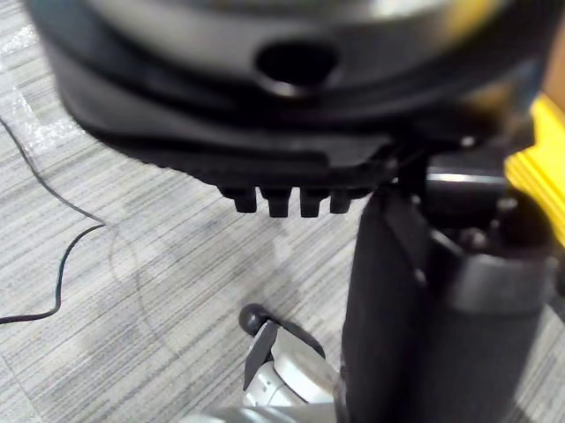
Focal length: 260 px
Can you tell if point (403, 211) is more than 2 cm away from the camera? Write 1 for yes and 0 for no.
1
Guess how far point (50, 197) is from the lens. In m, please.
About 0.553 m from the camera.
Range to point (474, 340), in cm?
I'd estimate 4.7 cm.
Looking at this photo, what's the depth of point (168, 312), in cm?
53.9 cm.
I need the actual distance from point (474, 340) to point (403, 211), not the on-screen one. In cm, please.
Straight line: 2.6 cm.
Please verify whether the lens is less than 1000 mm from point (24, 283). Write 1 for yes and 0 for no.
1
